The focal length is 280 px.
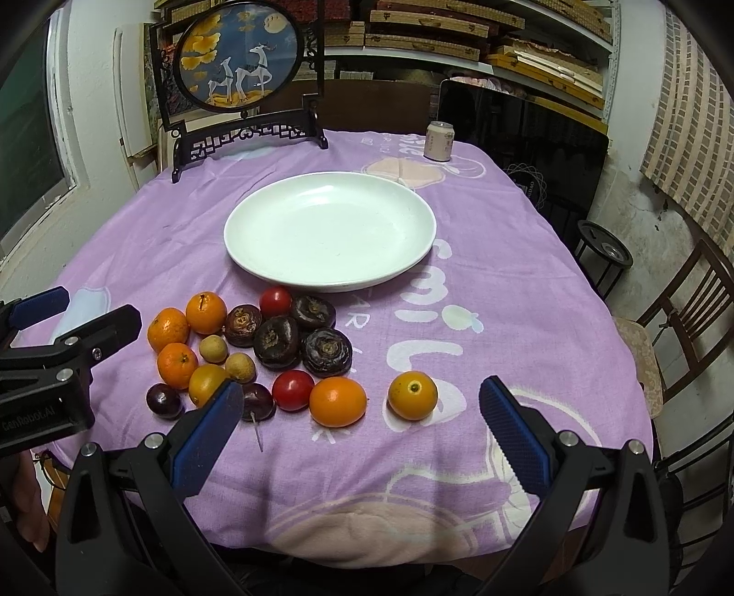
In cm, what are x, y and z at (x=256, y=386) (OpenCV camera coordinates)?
(-7.7, 6.2, 18.6)

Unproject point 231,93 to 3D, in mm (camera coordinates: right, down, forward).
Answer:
(-307, -479, 473)

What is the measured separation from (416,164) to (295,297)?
1.456 feet

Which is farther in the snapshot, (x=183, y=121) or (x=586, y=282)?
(x=183, y=121)

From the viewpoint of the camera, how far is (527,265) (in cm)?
32.0

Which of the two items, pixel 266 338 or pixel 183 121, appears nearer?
pixel 266 338

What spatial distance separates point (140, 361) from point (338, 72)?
140.1cm

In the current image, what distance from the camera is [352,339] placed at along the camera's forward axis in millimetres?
246

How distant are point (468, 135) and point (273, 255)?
1.170 metres

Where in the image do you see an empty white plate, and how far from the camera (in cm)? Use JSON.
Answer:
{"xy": [413, 257], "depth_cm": 27.4}

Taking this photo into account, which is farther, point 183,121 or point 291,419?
point 183,121

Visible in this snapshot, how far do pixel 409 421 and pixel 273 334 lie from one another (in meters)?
0.124

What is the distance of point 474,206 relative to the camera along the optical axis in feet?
1.374

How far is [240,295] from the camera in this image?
27.3 cm

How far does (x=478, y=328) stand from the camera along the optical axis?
252 millimetres

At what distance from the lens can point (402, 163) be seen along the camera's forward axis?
1.772ft

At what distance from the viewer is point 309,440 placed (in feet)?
0.593

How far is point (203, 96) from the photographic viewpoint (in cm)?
44.5
